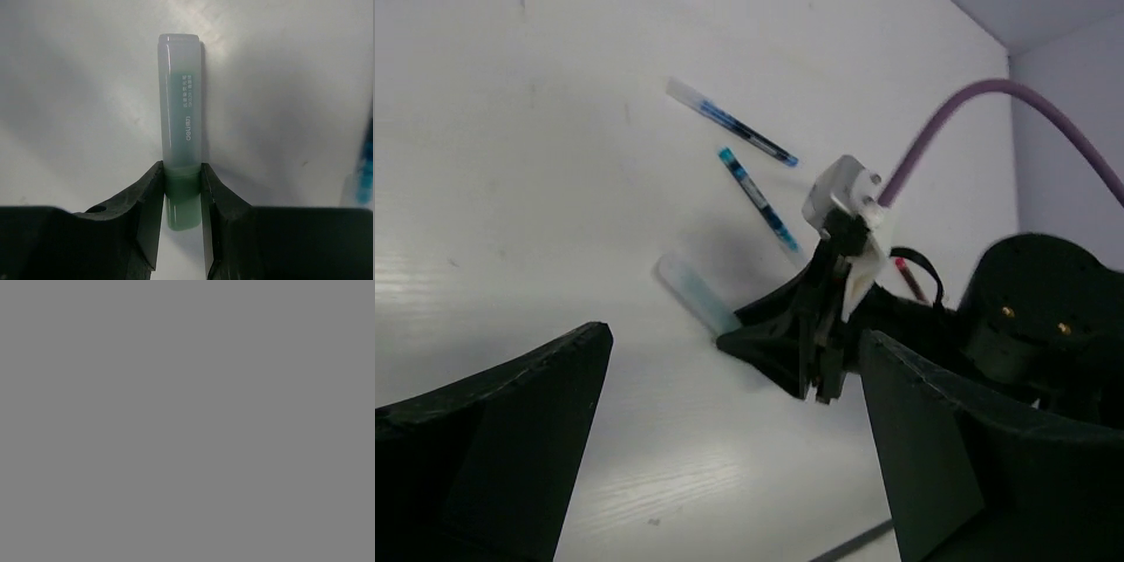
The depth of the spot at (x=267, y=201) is 5.9 inches.
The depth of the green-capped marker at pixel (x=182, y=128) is 4.9 inches.
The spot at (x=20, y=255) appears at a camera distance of 1.2 inches.
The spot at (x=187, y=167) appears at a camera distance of 5.1 inches.
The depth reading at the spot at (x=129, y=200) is 3.3 inches.
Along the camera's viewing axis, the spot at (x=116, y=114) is 6.0 inches out.
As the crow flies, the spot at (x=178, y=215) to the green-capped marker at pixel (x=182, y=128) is 2.1 inches.
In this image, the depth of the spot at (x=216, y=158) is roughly 5.8 inches.
